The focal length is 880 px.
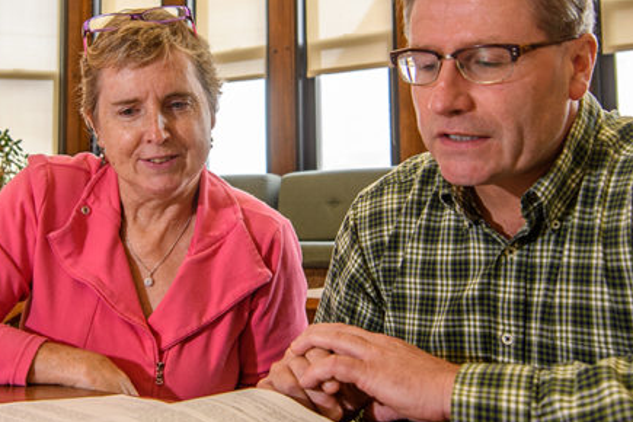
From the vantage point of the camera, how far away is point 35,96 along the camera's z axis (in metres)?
6.44

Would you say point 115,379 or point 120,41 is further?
point 120,41

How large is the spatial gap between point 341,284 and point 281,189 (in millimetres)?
4052

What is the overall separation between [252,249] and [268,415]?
62cm

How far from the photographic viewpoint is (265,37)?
5897mm

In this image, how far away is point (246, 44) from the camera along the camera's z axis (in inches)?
236

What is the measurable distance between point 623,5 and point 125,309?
13.6 ft

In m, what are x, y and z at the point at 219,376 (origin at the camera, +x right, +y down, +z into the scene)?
(-0.16, 0.26, 1.39)

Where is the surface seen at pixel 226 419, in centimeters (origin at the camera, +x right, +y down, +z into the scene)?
(-8, 19, 81)

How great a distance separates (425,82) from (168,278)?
587 millimetres

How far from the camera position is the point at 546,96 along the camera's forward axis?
3.75 ft

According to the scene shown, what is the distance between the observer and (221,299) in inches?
55.1

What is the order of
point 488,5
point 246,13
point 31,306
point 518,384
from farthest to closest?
1. point 246,13
2. point 31,306
3. point 488,5
4. point 518,384

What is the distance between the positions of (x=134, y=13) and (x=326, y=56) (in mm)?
4163

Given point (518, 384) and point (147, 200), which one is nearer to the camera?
point (518, 384)

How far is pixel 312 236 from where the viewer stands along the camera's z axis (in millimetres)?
5167

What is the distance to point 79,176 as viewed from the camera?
5.13 ft

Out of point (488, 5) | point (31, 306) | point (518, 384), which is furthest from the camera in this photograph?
point (31, 306)

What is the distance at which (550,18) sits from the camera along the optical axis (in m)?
1.15

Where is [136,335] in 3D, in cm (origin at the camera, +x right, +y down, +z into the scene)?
(-29, 20, 141)

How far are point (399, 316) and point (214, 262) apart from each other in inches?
13.1

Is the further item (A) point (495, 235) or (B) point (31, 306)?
(B) point (31, 306)

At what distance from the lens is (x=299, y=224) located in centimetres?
524
